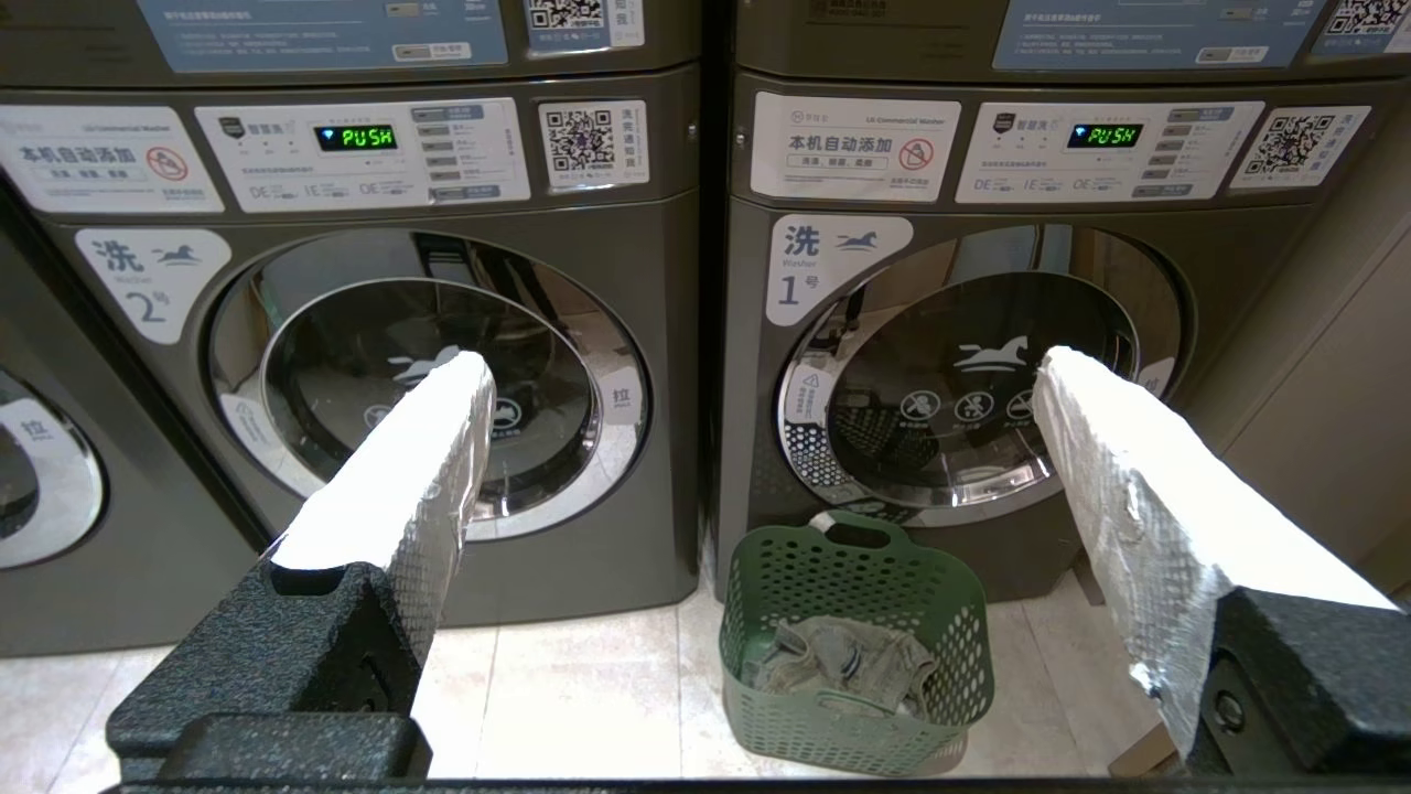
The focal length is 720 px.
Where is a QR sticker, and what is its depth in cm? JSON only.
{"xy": [595, 130], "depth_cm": 69.9}
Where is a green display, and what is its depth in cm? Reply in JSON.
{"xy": [369, 136], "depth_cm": 67.0}
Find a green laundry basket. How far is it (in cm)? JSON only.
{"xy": [860, 575], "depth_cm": 117.7}
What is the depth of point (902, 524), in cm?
112.6
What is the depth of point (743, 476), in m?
1.086
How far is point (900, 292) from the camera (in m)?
0.838
